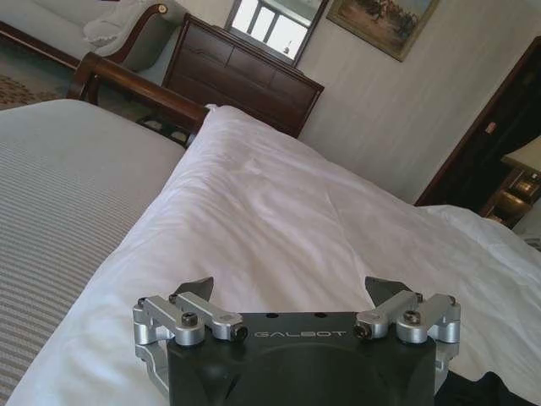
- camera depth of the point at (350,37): 293 cm.
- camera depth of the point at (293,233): 56 cm.
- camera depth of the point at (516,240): 146 cm.
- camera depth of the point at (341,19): 286 cm.
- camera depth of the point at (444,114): 323 cm.
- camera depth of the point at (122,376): 22 cm.
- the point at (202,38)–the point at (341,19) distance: 124 cm.
